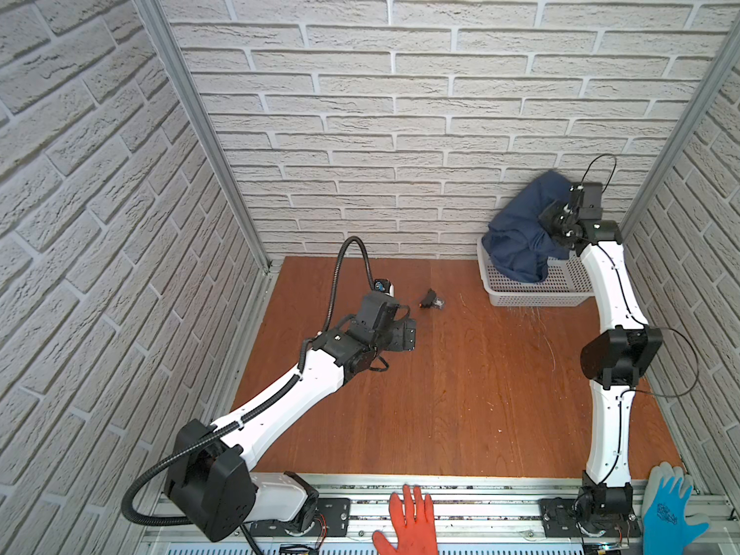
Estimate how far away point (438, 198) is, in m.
1.089
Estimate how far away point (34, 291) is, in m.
0.505
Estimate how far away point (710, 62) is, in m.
0.809
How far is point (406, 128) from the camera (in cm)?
92.4
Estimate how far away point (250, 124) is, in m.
0.915
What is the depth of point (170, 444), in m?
0.801
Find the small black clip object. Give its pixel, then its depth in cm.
(430, 300), 112.3 cm
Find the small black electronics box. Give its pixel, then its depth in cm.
(288, 552), 73.7 cm
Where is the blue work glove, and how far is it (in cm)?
(666, 531), 74.4 cm
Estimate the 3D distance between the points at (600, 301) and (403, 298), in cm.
62.6
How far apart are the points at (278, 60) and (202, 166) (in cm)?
33.4
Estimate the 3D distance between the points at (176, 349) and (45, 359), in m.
0.293
